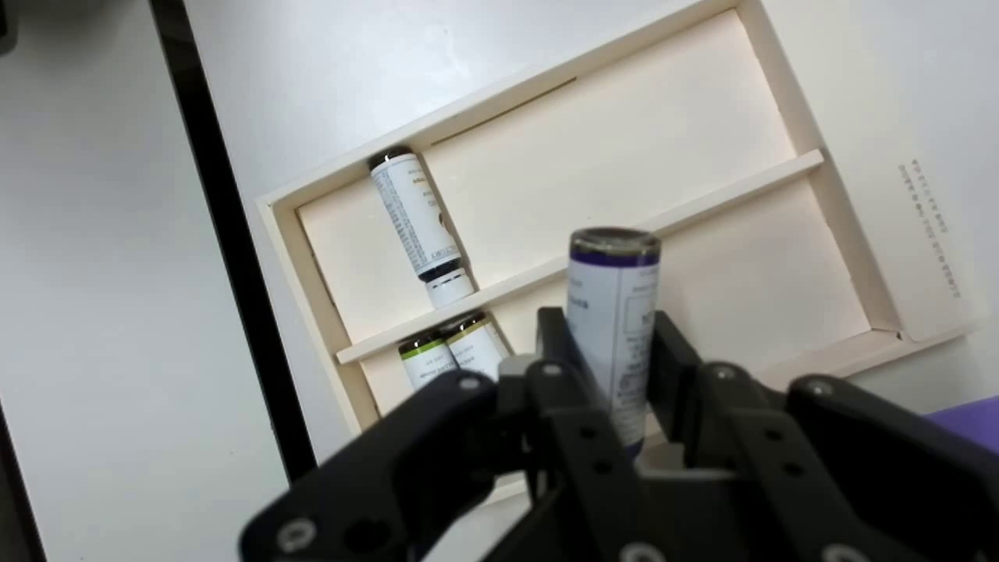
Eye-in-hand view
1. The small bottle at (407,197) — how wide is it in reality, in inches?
Maybe 0.9 inches.
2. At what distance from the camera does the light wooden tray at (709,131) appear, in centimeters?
Roughly 28.3 centimeters from the viewpoint.
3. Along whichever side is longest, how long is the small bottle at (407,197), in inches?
Somewhere around 3.2 inches.
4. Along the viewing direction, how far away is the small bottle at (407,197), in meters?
Looks like 0.276 meters.
